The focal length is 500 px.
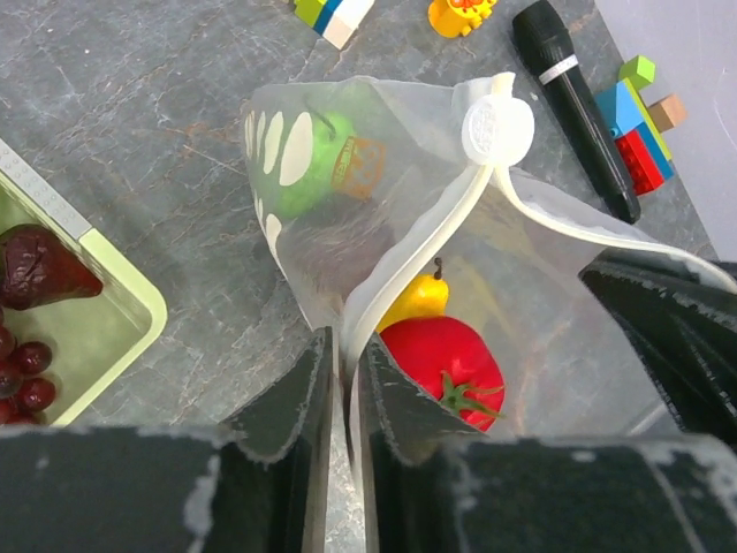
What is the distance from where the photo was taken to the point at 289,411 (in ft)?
0.28

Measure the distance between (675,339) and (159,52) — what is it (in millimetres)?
377

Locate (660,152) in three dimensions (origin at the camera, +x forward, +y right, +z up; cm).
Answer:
(51.7, 29.9, 12.7)

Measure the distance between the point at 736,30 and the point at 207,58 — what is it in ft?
1.67

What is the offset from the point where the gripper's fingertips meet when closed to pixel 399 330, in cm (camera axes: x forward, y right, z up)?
(13.8, 2.4, -1.2)

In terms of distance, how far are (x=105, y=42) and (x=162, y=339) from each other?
0.719 feet

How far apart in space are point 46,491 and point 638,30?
0.69 meters

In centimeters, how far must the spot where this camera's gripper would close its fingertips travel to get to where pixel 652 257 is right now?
12.4

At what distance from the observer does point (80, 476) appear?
0.102 ft

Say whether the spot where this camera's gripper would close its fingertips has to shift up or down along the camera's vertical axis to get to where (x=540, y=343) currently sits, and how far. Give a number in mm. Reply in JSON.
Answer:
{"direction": "down", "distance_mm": 43}

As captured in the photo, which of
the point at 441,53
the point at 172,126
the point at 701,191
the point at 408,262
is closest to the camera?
the point at 408,262

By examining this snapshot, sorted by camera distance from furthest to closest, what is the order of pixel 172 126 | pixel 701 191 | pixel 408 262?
pixel 701 191 → pixel 172 126 → pixel 408 262

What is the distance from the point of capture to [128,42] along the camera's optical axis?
35.8cm

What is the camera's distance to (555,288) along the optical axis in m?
0.48

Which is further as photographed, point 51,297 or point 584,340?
point 584,340

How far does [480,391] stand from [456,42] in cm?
34.9

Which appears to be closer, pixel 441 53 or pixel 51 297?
pixel 51 297

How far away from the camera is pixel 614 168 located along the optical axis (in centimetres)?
49.2

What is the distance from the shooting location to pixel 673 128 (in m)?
0.58

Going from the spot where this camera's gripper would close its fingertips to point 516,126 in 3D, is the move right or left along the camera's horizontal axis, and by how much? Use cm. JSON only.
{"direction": "right", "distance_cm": 3.9}

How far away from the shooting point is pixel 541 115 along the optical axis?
504 mm

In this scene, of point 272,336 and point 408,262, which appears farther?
point 272,336

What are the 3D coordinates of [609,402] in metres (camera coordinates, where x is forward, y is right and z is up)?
(0.481, 0.230, -0.121)

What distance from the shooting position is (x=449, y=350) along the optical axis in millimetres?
278

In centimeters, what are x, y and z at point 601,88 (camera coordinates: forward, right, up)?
(54.4, 25.2, 20.4)

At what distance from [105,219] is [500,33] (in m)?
0.41

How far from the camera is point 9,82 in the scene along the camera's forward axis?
0.32m
